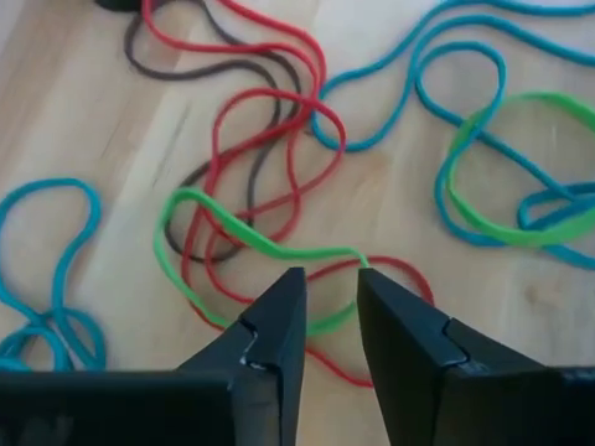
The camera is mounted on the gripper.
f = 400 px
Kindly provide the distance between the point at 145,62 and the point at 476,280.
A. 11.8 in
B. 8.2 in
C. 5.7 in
C

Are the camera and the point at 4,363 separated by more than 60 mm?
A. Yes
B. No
A

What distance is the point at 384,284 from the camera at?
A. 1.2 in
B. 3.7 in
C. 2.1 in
B

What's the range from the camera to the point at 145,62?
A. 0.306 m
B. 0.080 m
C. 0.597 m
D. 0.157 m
D

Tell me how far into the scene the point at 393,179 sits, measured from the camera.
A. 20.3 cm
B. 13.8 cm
B

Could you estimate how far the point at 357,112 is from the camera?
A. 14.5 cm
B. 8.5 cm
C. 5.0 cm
A

